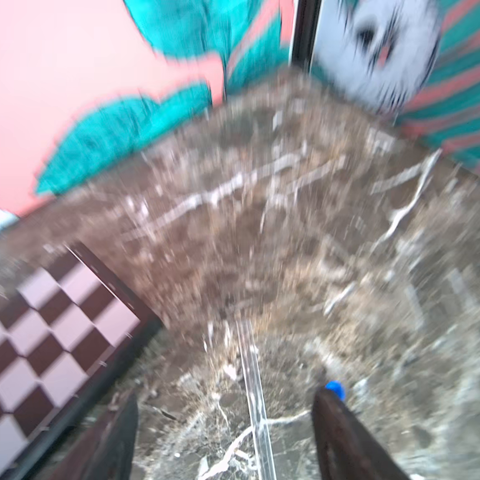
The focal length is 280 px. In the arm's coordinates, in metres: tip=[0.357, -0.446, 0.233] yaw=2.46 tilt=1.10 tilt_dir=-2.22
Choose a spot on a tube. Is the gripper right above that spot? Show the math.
Tube: at (255, 412)
Where the gripper would land: (235, 438)
Error right in the image ≈ 0.020 m
Error up in the image ≈ 0.019 m
Image right, in the arm's axes = (cos(yaw), sin(yaw)) = (cos(2.46), sin(2.46)) = (-0.777, 0.630)
Image up, in the arm's axes = (-sin(yaw), cos(yaw)) = (-0.630, -0.777)
Move = error right × image right + error up × image up = 0.020 × (-0.777, 0.630) + 0.019 × (-0.630, -0.777) = (-0.028, -0.002) m
New position = tip + move = (0.357, -0.446) + (-0.028, -0.002) = (0.329, -0.448) m
Length of the move = √((-0.028)² + (-0.002)²) = 0.028 m
Lined up (within 0.02 m)? 0.028 ≥ 0.02, so no
